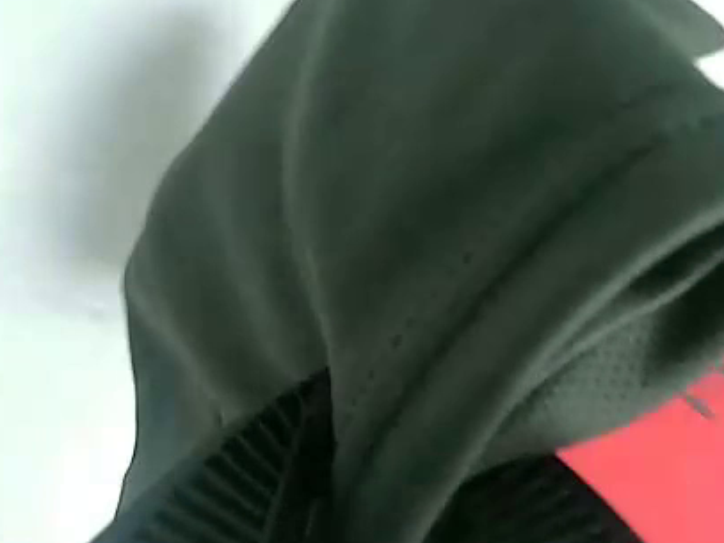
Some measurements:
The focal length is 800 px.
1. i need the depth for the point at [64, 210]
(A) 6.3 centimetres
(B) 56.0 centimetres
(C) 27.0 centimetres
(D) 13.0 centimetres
(C) 27.0 centimetres
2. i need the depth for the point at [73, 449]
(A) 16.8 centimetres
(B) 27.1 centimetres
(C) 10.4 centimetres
(B) 27.1 centimetres
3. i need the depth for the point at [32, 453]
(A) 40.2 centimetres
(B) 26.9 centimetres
(B) 26.9 centimetres
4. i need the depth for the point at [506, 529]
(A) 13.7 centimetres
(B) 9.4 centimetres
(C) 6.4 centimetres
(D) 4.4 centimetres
(B) 9.4 centimetres
